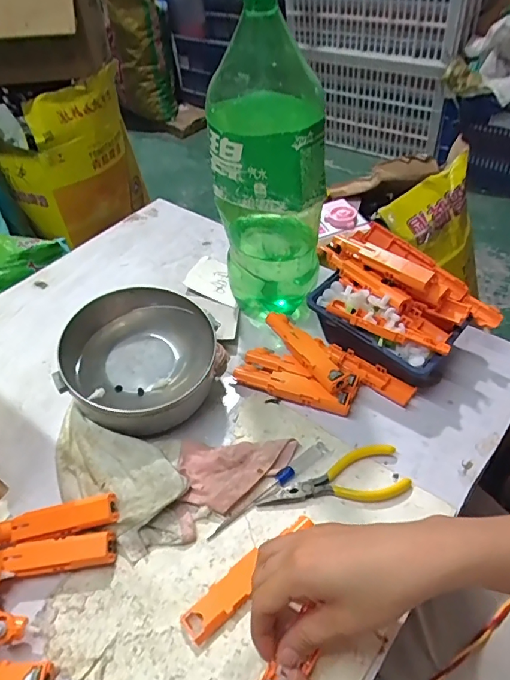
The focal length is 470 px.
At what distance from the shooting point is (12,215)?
1025 millimetres

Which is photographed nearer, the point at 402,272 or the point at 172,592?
the point at 172,592

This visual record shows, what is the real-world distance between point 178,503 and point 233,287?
0.832ft

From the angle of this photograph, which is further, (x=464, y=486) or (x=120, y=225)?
(x=120, y=225)

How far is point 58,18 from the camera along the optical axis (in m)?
0.83

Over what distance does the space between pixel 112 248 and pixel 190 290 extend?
15.8 cm

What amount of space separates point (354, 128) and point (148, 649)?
6.378 ft

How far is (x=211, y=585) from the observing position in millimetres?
357

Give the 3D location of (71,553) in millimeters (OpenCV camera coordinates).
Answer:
(-141, 164, 361)

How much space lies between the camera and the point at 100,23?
946 mm

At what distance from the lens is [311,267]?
19.60 inches

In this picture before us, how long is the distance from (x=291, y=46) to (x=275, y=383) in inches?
11.50

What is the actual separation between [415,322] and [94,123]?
0.85 m

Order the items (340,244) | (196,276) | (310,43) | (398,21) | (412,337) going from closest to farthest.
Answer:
(412,337), (340,244), (196,276), (398,21), (310,43)

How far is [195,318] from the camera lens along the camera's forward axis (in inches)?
18.66

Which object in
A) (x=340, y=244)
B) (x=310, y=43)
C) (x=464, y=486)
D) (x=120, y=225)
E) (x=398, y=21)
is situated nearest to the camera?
(x=464, y=486)

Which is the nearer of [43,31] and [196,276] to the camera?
[196,276]

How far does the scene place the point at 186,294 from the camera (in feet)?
1.94

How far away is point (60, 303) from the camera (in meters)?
0.60

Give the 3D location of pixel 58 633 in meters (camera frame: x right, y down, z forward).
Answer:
(-0.142, 0.212, 0.341)

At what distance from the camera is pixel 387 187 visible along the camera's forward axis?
79.5cm

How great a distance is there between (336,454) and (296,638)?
0.16 meters

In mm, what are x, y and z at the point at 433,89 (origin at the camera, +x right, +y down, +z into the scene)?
(586, -822, 1544)
